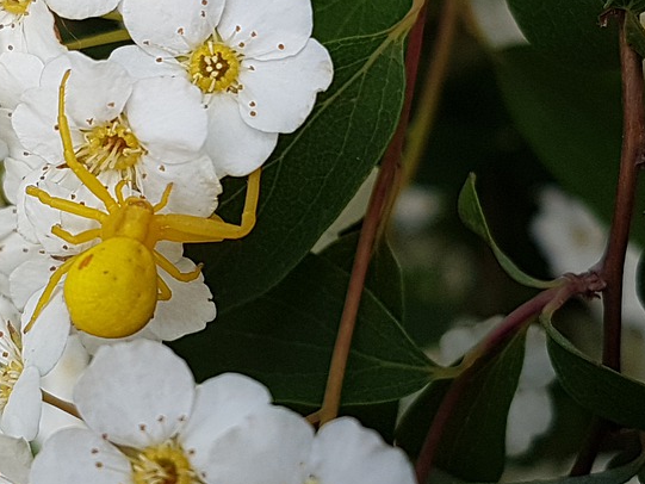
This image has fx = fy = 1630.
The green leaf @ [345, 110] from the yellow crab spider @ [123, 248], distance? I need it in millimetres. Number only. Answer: 13
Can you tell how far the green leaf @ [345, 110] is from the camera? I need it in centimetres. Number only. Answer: 7.2
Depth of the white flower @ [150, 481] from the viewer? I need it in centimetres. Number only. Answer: 6.5
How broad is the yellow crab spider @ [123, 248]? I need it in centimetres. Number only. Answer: 1.1
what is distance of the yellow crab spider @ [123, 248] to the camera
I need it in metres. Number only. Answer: 0.064
